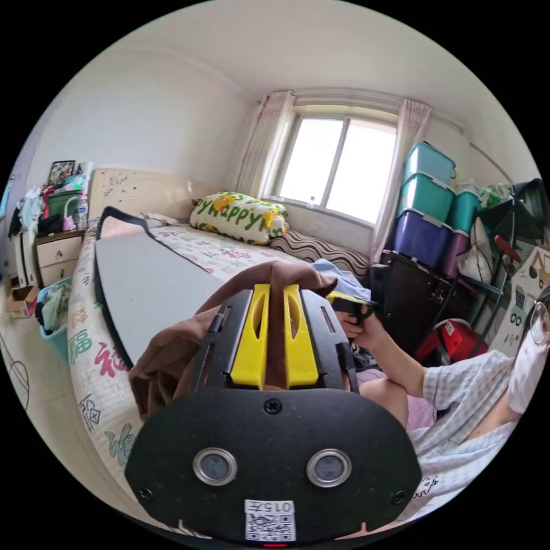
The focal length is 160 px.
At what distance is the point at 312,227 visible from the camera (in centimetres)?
199.3

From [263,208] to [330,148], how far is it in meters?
1.503

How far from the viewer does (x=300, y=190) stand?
2206 mm

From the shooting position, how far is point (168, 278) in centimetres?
60.6

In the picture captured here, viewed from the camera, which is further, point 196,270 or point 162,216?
point 162,216

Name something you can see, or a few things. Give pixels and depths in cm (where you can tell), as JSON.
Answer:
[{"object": "grey flat board", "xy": [149, 285], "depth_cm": 51.3}, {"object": "nightstand", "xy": [55, 253]}, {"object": "bed", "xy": [91, 367]}, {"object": "brown long sleeve", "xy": [167, 354]}, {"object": "printed pillow", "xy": [238, 219], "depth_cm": 167.0}]

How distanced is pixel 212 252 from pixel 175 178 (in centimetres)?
172.3

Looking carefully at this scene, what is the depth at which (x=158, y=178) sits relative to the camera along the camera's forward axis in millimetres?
1557

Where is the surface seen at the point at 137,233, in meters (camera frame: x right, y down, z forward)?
(-1.308, -0.443, 1.130)

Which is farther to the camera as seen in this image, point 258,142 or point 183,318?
point 258,142

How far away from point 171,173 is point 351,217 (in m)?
2.579

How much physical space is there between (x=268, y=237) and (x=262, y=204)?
0.407 m

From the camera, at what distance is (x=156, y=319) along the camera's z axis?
38.4cm

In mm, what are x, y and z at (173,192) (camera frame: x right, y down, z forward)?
(-1503, -1269, 1833)

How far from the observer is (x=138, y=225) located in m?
1.196

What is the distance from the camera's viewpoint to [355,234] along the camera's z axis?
177.5 centimetres

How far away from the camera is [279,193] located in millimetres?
2380

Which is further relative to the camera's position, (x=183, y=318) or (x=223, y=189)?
(x=223, y=189)
